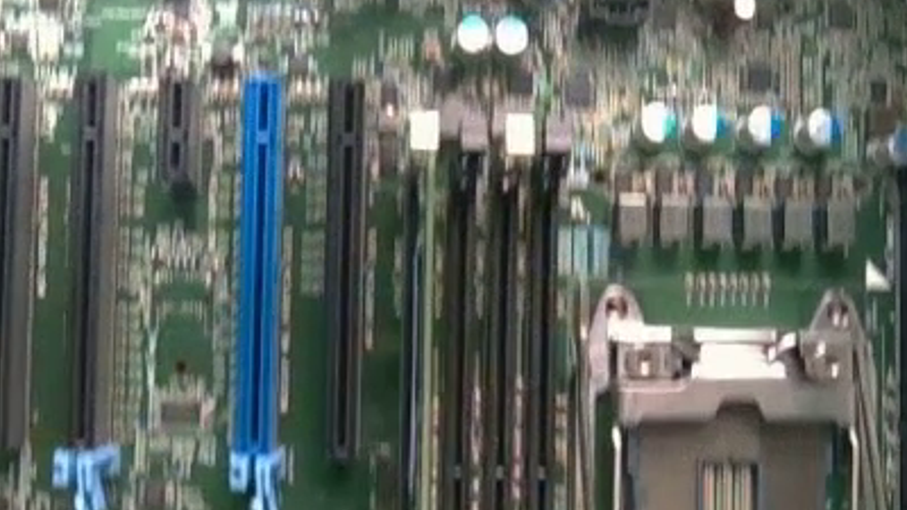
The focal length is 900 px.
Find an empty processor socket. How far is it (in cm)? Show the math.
Pixel: (726, 508)
Edge pixels: (613, 498), (853, 494)
Apparent size = sqrt((853 - 613)^2 + (498 - 494)^2) = 240 px
Actual size ≈ 6.1 cm
Depth = focal length * actual size / apparent size = 900 * 6.1 / 240 = 22.9 cm
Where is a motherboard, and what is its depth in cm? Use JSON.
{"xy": [187, 361], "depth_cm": 22.2}
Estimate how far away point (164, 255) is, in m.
0.223
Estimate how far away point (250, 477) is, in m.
0.211
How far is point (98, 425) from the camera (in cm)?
21.6
